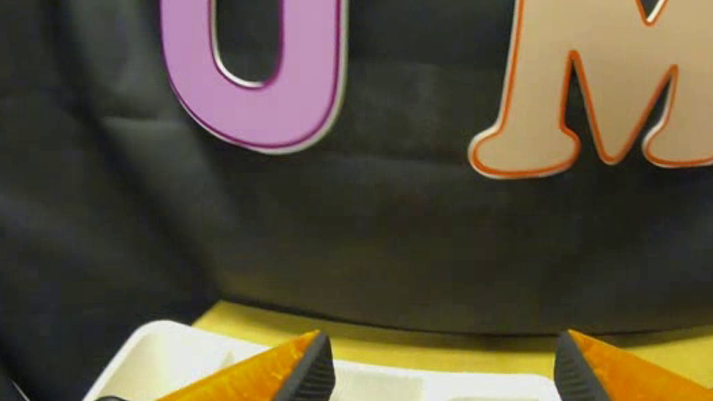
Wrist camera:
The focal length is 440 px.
Operator: Estimate, in the real 3D scene, the distance from the point at (152, 352) to the point at (391, 317). Use cm.
Robot: 31.8 cm
Operator: What depth would a depth sensor at the camera report for the point at (152, 352)? Use cm.
Robot: 32.4 cm
Operator: I'd like the distance from the camera to the point at (315, 80). Use cm.
Robot: 36.0 cm
